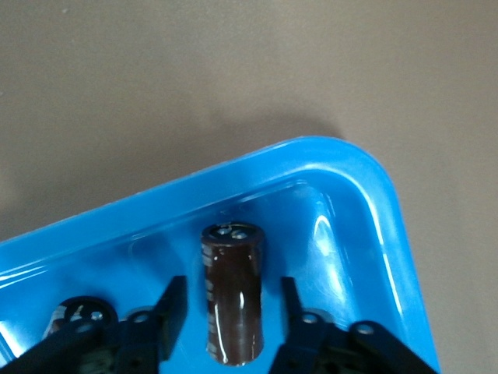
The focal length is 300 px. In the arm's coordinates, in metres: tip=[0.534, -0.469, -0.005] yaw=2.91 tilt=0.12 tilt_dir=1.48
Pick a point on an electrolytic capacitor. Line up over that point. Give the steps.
Electrolytic capacitor: at (232, 292)
Spot straight below the gripper: (232, 304)
Error right in the image ≈ 0.002 m
Error up in the image ≈ 0.026 m
Image right, in the arm's axes = (cos(yaw), sin(yaw)) = (cos(2.91), sin(2.91)) = (-0.973, 0.230)
Image up, in the arm's axes = (-sin(yaw), cos(yaw)) = (-0.230, -0.973)
Move = error right · image right + error up · image up = 0.002 · (-0.973, 0.230) + 0.026 · (-0.230, -0.973) = (-0.008, -0.025) m
Goal = tip + move = (0.534, -0.469) + (-0.008, -0.025) = (0.526, -0.494) m
Length of the move = √((-0.008)² + (-0.025)²) = 0.026 m
Lined up before moving (within 0.02 m)? 0.026 ≥ 0.02, so no
